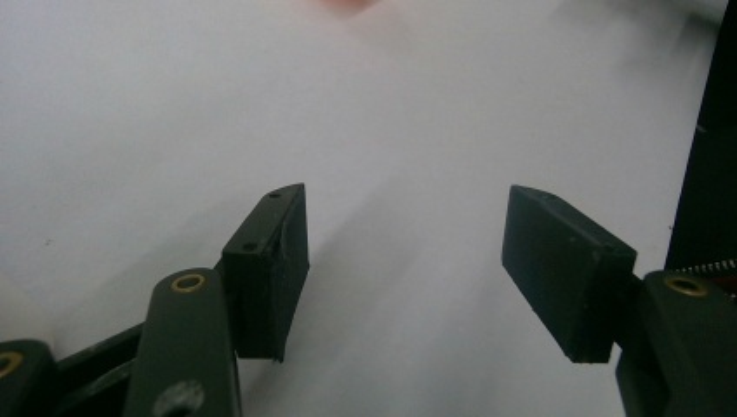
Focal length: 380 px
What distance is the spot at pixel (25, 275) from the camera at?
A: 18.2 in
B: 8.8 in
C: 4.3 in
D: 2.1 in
C
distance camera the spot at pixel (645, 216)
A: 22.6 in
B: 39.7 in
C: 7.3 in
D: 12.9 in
C
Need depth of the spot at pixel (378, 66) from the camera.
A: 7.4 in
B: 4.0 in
A
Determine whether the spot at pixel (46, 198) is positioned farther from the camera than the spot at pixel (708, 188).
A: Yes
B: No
B
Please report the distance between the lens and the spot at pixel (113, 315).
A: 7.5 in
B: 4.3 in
B
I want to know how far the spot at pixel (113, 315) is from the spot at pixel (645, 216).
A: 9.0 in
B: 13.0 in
A
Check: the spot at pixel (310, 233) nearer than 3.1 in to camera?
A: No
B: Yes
A
